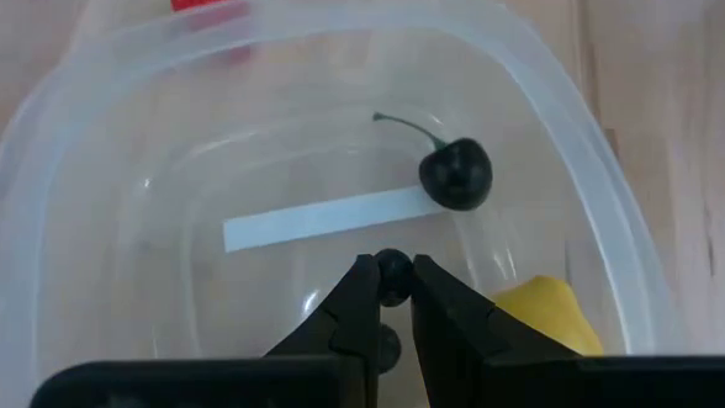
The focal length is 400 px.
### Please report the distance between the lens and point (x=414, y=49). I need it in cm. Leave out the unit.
16.9

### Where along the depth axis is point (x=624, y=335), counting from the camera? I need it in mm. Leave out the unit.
146

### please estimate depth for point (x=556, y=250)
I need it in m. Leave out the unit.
0.155

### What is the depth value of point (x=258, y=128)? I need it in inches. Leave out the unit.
6.5

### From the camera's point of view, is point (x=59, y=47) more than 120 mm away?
Yes

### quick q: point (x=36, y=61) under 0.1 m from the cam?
No

